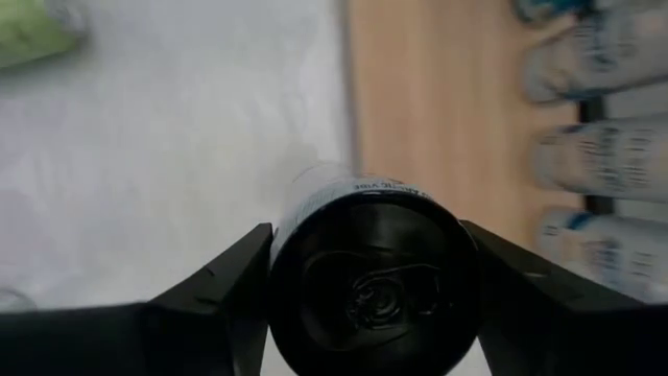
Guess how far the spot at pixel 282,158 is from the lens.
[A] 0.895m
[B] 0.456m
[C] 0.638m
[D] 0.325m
[D] 0.325m
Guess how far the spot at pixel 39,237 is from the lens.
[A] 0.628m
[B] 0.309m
[B] 0.309m
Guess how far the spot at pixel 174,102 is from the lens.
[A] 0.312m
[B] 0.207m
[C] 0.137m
[A] 0.312m
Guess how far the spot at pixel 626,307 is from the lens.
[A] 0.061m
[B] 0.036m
[A] 0.061m
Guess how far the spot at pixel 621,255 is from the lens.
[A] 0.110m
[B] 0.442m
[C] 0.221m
[C] 0.221m
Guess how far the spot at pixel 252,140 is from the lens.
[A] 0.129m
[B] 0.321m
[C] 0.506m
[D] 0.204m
[B] 0.321m
